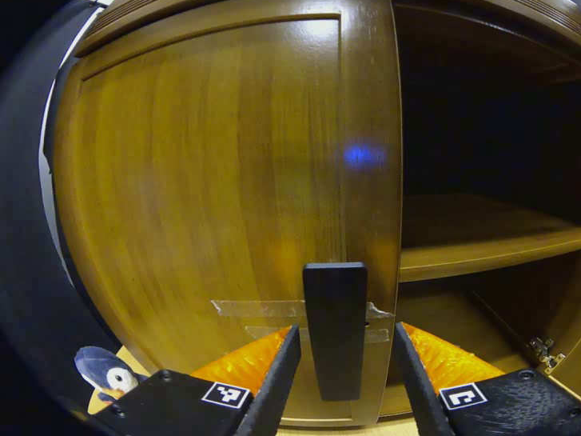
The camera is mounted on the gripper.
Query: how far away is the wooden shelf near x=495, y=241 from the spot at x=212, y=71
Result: about 259 mm
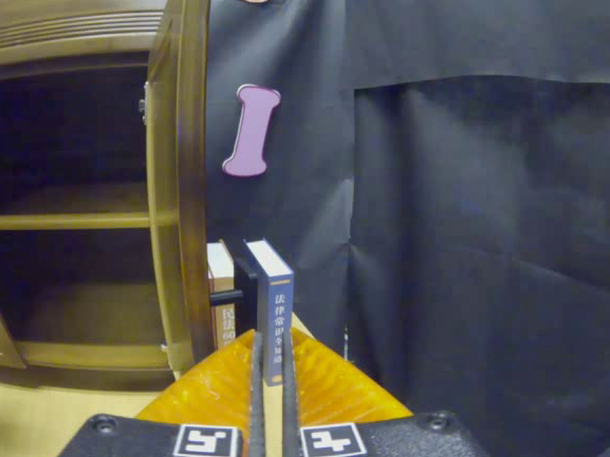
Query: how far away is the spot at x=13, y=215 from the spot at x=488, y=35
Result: about 862 mm
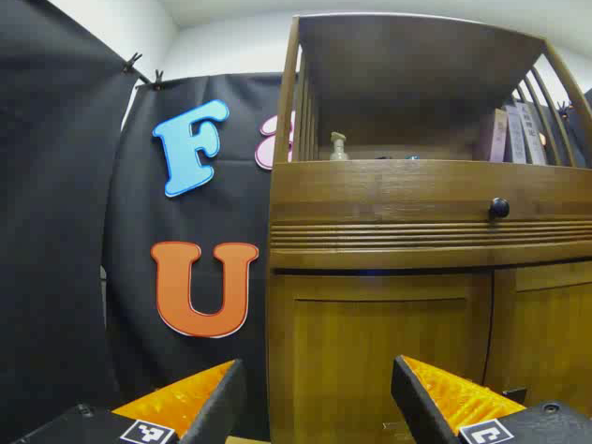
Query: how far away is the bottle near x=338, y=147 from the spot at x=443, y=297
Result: about 544 mm
